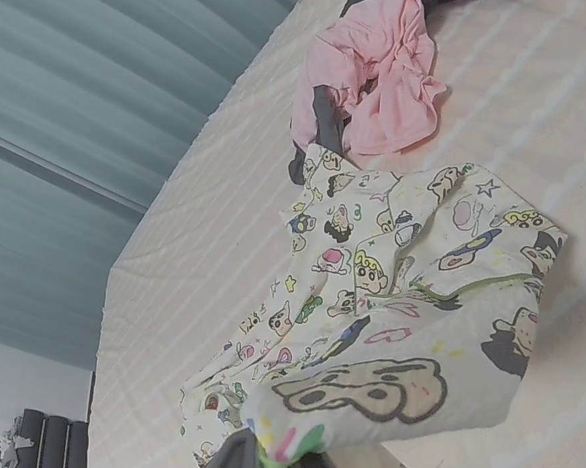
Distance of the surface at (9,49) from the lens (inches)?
43.9 inches
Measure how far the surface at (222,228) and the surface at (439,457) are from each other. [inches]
25.0 inches
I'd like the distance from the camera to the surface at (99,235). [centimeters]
176.4 centimeters
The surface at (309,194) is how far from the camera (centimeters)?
57.8 centimeters
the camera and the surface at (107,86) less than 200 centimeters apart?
yes
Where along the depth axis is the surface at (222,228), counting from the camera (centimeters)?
78.4 centimeters
